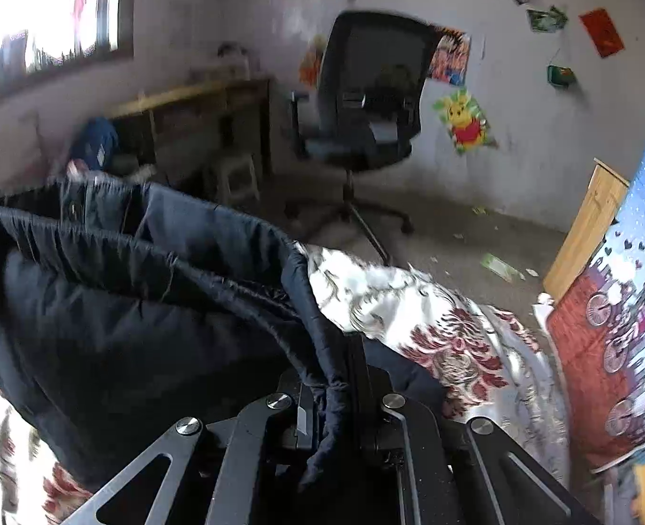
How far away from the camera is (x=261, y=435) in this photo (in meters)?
0.061

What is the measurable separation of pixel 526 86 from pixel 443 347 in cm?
182.1

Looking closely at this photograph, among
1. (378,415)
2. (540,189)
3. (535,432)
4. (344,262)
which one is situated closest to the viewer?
(378,415)

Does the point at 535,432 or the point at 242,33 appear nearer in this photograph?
the point at 535,432

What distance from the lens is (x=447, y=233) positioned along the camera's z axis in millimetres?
1541

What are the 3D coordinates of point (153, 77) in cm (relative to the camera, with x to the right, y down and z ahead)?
(-86.1, -94.3, 107.0)

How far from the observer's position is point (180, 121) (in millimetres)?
965

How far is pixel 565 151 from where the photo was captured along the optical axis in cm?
135.5

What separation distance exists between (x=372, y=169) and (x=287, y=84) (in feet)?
3.473

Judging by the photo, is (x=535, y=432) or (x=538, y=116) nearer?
(x=535, y=432)

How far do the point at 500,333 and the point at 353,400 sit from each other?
0.524 meters

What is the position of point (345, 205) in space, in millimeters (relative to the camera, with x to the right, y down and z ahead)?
(105, -259, 1313)

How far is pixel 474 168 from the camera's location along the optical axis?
1.669 meters

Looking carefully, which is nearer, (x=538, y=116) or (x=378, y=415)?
(x=378, y=415)

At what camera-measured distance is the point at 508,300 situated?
1.152 meters

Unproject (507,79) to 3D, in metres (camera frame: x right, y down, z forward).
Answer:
(1.118, -1.126, 1.248)

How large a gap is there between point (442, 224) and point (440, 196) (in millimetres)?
359

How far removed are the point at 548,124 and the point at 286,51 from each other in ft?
5.749

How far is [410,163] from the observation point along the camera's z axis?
5.839 feet

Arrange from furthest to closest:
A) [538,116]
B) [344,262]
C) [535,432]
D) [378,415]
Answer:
[538,116]
[344,262]
[535,432]
[378,415]

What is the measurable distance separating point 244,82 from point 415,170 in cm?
119.9

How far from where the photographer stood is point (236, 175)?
1572mm

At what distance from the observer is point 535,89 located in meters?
1.208
